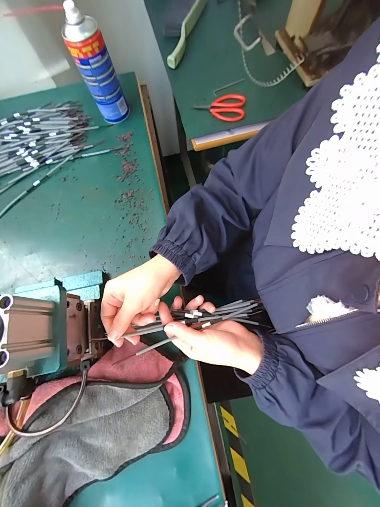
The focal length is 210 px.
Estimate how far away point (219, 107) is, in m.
0.481
